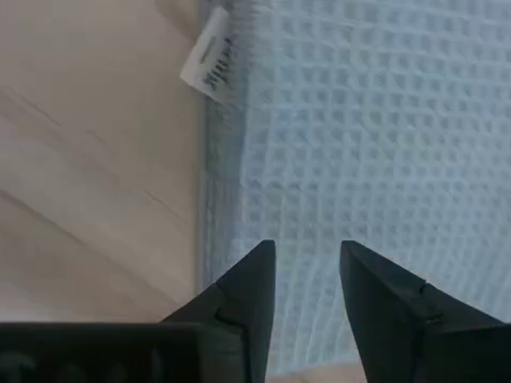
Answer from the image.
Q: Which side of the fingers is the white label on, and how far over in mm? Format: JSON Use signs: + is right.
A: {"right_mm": -33}
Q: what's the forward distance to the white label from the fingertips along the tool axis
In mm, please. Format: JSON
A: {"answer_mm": 22}
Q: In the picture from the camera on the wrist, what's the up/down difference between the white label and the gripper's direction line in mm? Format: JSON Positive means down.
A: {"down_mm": -55}
